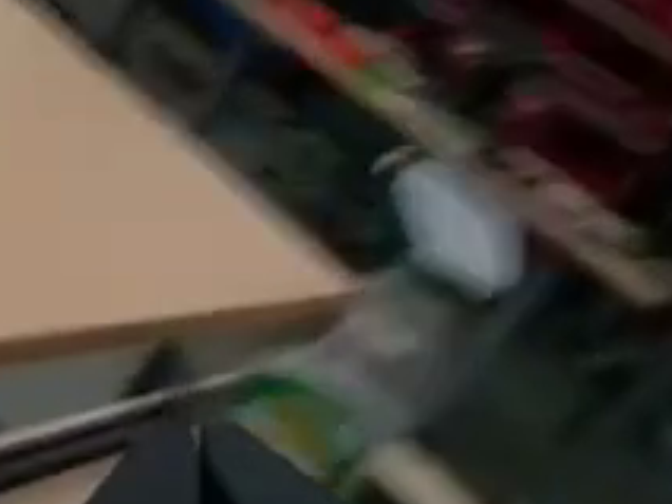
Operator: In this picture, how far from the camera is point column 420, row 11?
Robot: 188.6 in
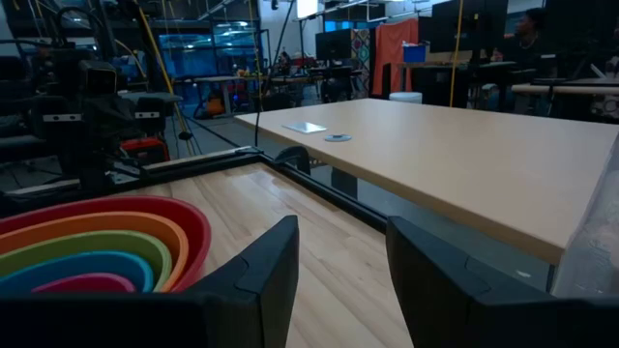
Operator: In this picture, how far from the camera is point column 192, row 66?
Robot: 202.1 in
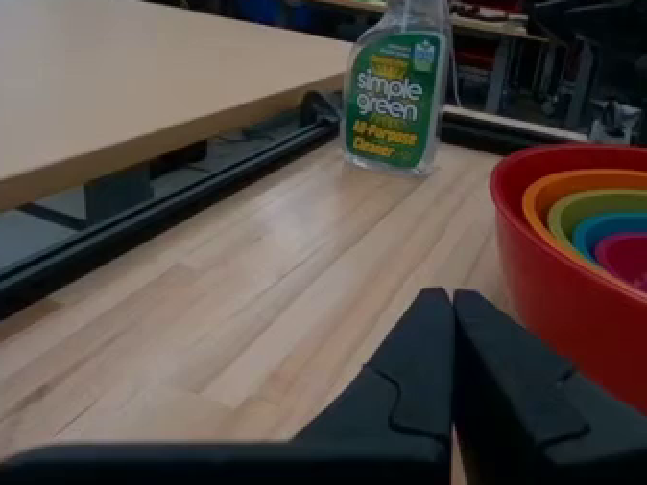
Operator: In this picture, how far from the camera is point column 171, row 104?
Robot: 26.8 in
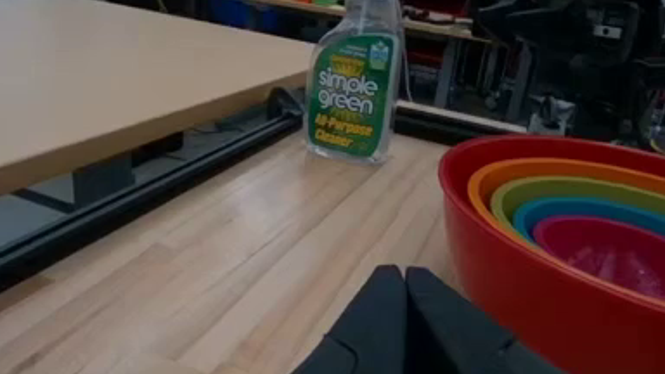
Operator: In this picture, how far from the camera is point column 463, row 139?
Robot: 30.8 in
